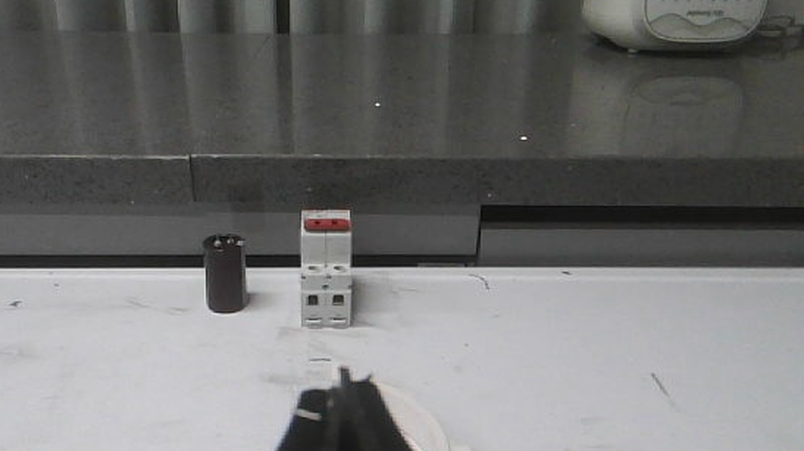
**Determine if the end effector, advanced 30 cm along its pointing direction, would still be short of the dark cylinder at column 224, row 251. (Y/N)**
Y.

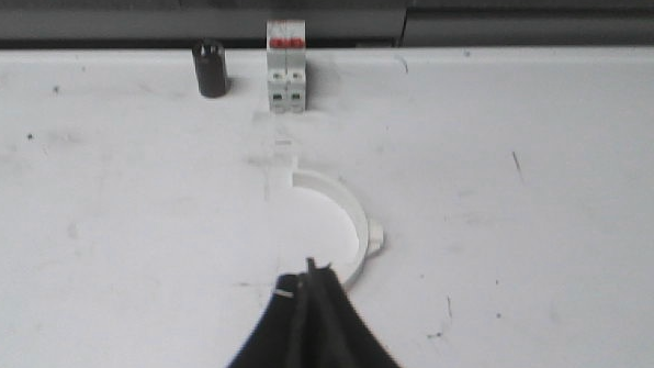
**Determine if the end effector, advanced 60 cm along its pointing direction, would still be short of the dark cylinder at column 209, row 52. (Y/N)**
N.

